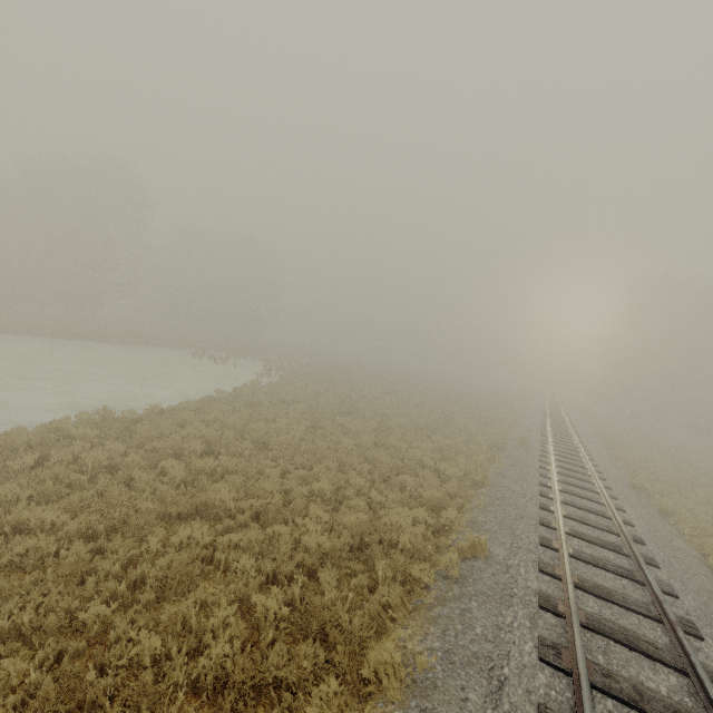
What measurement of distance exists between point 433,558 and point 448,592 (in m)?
0.95

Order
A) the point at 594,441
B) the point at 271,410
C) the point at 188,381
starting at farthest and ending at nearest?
1. the point at 594,441
2. the point at 188,381
3. the point at 271,410

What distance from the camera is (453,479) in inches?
473

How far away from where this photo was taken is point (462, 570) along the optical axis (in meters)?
6.97

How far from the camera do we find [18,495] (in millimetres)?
7121

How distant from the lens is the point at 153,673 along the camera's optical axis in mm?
4082

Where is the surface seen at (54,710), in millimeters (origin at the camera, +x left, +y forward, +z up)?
(3144, 3705, -3676)

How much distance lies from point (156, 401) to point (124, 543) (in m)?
12.1

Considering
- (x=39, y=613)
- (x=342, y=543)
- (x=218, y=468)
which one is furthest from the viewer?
(x=218, y=468)

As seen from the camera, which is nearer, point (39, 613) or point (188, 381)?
point (39, 613)

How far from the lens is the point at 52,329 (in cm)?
2900

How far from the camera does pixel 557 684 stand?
4578 millimetres

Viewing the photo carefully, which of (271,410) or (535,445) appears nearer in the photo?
(271,410)

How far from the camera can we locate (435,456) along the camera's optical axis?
14234 mm

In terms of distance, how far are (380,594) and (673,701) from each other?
4019mm

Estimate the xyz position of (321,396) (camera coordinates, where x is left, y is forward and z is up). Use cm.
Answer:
(220, 2231, -248)

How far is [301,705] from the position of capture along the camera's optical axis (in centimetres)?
389

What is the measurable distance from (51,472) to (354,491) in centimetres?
689

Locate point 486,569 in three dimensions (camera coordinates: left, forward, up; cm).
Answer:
(-257, 707, -423)

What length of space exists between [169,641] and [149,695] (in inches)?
23.7

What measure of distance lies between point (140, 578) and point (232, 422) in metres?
8.10

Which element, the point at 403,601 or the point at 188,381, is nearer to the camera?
the point at 403,601
